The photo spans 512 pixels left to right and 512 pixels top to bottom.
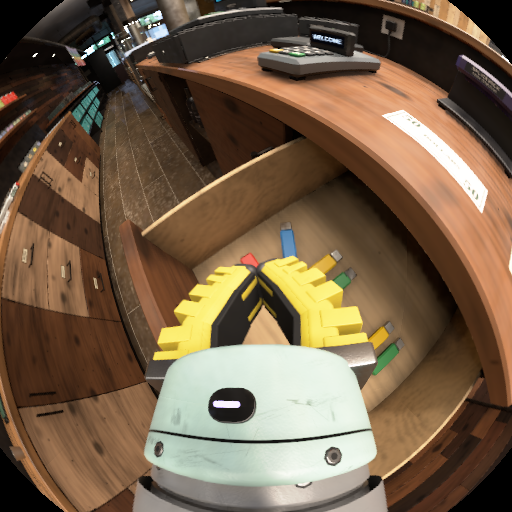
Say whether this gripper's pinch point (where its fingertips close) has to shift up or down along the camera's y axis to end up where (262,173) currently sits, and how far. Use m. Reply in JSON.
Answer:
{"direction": "up", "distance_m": 0.134}

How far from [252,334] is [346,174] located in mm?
387

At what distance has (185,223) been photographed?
239mm

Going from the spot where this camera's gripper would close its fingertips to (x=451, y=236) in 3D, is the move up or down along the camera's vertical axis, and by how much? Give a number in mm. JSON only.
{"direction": "up", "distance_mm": 37}

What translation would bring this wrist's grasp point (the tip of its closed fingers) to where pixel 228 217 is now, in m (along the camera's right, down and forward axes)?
(-0.044, -0.080, 0.170)

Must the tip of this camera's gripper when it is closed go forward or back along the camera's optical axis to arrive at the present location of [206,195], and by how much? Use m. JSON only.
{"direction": "forward", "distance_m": 0.106}

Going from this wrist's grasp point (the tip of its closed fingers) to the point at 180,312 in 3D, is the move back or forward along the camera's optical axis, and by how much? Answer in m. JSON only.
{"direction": "back", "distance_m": 0.033}

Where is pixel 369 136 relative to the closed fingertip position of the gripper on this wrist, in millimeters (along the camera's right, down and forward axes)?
(105, -134, 19)

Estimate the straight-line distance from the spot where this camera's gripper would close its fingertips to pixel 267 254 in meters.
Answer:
0.225

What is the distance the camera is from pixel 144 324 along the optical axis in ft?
3.394

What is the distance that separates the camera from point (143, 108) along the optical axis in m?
2.288

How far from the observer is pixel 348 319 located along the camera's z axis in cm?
6.3

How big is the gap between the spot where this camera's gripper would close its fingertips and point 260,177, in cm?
18.7

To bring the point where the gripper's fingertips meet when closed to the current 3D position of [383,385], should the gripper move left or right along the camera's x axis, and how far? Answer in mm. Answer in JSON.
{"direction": "right", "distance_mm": 220}

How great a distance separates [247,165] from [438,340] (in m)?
0.460

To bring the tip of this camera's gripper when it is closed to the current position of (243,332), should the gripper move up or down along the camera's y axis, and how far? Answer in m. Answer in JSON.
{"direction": "down", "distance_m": 0.021}

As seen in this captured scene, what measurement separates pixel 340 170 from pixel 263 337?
367 millimetres

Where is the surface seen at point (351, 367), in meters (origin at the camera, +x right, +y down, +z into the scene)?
(0.028, 0.033, 0.045)

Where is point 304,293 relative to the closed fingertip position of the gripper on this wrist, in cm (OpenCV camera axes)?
(1.9, -0.5, -3.5)

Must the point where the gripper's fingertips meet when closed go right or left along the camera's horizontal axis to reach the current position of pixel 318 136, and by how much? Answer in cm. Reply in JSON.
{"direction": "right", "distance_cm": 6.5}
